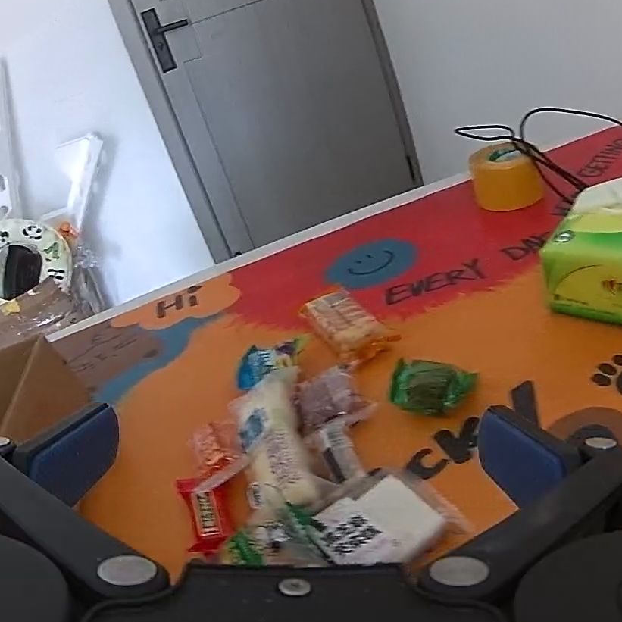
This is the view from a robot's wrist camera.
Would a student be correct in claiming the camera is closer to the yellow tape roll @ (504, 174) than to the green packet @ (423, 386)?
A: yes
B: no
B
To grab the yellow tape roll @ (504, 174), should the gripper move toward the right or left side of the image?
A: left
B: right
B
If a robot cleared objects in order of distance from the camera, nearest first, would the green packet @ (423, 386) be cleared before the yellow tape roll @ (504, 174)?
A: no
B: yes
B
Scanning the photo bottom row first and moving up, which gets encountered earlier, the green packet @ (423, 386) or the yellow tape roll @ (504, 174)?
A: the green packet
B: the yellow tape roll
A
